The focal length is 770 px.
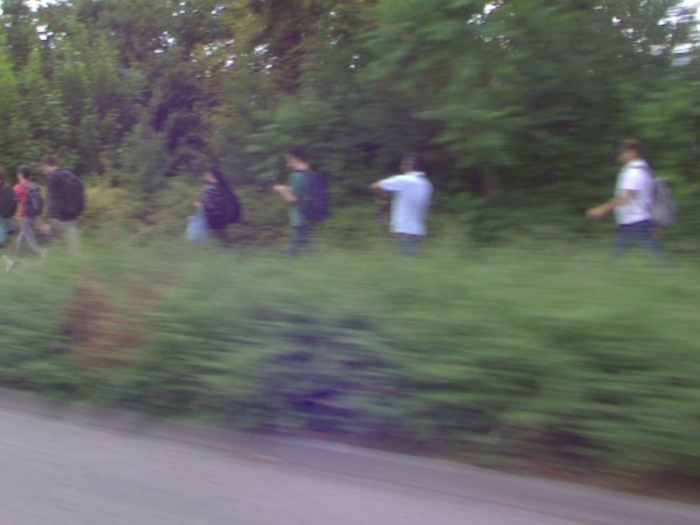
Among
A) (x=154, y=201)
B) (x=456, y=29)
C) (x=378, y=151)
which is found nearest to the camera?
(x=456, y=29)

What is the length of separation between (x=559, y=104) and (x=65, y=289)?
828cm

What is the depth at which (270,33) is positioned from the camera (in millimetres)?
15616

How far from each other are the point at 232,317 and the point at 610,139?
7064 millimetres

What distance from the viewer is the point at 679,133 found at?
31.9 feet

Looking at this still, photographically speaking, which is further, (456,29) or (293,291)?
(456,29)

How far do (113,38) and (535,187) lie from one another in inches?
738

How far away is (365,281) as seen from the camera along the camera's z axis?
18.0 ft

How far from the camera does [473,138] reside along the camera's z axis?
396 inches

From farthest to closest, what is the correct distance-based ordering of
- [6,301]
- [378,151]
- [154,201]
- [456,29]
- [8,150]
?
1. [8,150]
2. [154,201]
3. [378,151]
4. [456,29]
5. [6,301]

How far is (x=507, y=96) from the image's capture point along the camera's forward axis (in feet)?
33.8

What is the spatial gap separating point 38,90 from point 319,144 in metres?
10.4

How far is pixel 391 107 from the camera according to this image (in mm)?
10969

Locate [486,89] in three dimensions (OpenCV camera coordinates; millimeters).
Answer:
(1928, -2417, 11509)

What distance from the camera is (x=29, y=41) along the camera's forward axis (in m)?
20.3

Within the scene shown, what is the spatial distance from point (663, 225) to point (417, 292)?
476 centimetres

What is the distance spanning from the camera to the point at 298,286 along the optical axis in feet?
16.4

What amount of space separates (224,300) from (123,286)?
986 mm

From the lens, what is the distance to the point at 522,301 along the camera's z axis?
4522mm

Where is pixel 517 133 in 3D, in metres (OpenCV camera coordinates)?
(2.13, -1.63, 10.52)

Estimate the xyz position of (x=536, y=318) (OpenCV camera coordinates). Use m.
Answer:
(0.93, 0.27, 4.25)

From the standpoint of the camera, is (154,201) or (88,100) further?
(88,100)

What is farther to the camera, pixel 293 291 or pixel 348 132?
pixel 348 132
